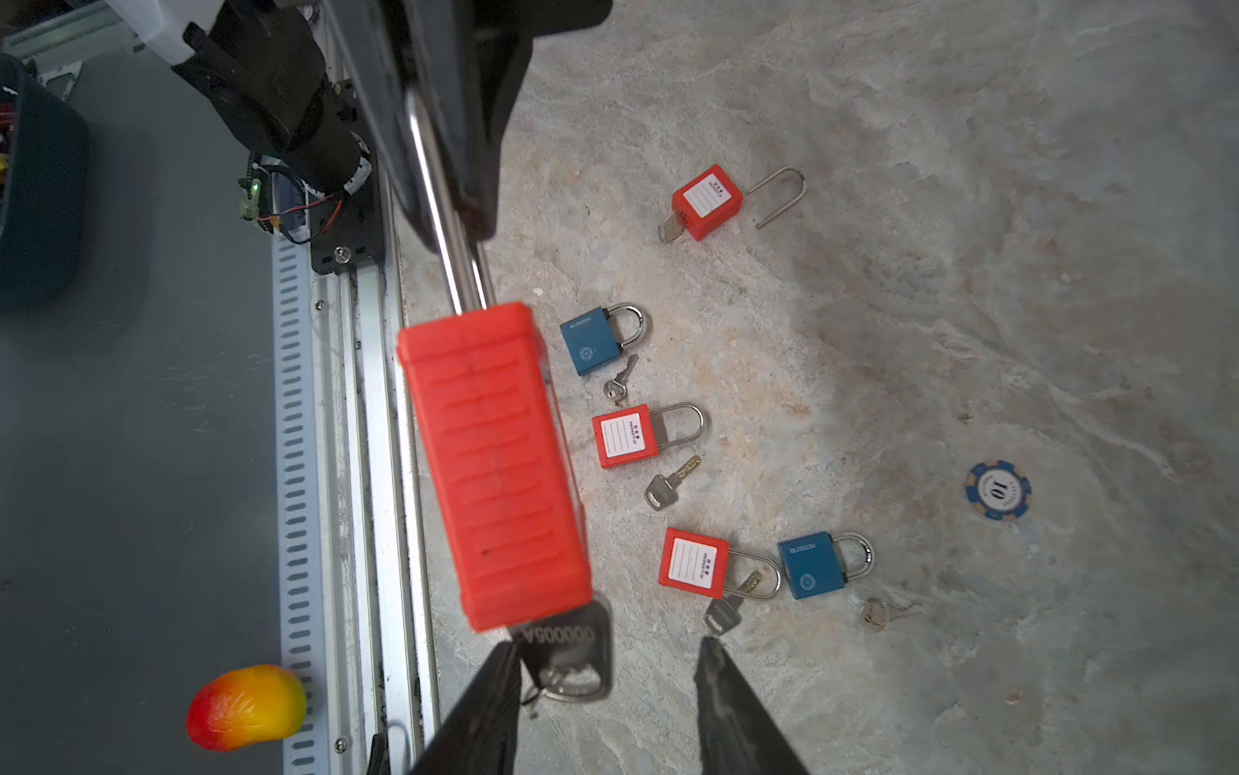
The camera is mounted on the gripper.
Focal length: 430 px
Which border of the image, left or right, is nearer to the blue poker chip at (1000, 491)?
a: right
b: left
a
A point further along the ray from the small silver key at (617, 385) past the blue poker chip at (1000, 491) lies on which side of the blue poker chip at (1000, 491), left or right?
a: right
b: left
a
